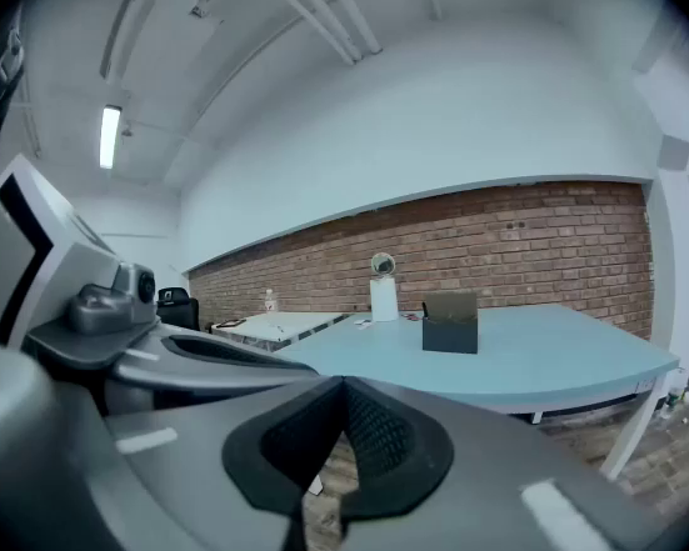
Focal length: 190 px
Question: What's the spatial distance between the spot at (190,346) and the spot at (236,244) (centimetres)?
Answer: 190.7 centimetres

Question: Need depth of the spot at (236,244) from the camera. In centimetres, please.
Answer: 169.9 centimetres

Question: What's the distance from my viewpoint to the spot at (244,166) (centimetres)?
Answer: 164.2 centimetres

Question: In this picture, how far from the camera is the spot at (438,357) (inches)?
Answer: 17.5 inches

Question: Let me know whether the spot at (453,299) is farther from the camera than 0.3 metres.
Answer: yes

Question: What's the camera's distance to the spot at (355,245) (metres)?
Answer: 1.241 metres

